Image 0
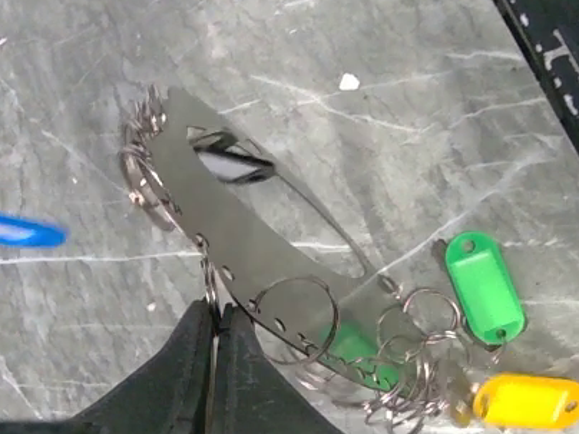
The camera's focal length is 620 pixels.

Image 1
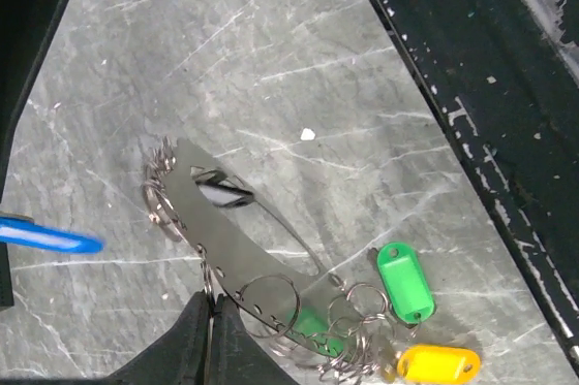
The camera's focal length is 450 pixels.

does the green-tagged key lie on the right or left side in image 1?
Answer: right
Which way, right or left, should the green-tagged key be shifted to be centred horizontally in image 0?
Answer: left
